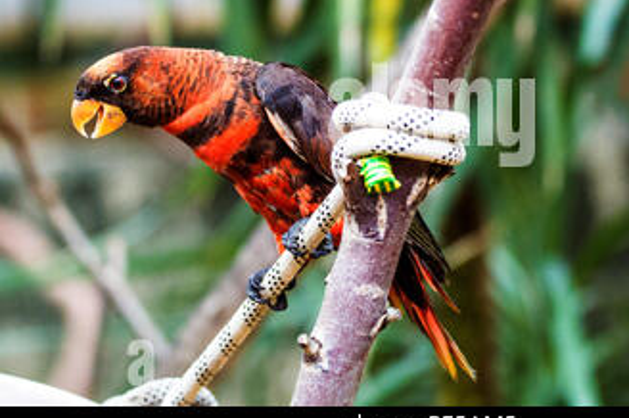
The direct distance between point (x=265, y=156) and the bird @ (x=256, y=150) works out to 0.6 cm.
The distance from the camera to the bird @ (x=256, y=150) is 70.4 cm.
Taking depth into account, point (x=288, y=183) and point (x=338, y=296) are 10.3 cm apart.
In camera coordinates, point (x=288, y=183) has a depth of 71.3 cm.
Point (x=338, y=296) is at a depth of 62.5 cm.
